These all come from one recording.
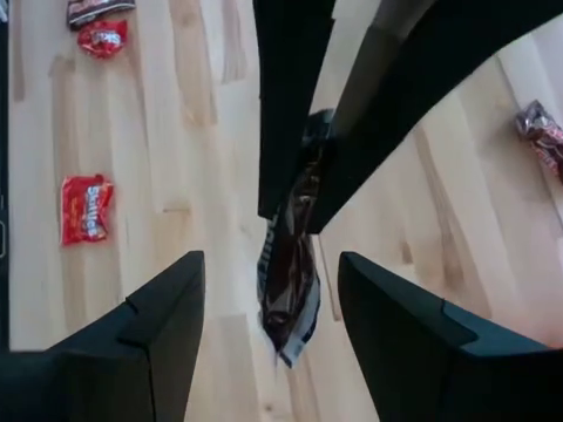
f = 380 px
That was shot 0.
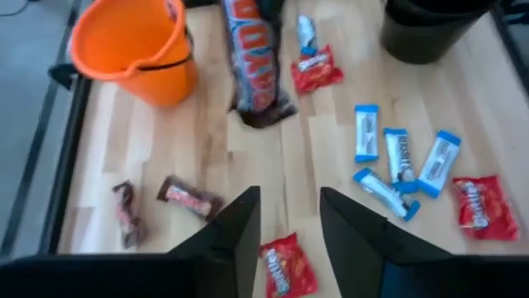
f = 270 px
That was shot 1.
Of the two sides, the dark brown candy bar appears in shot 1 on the left.
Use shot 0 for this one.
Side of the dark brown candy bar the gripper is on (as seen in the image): left
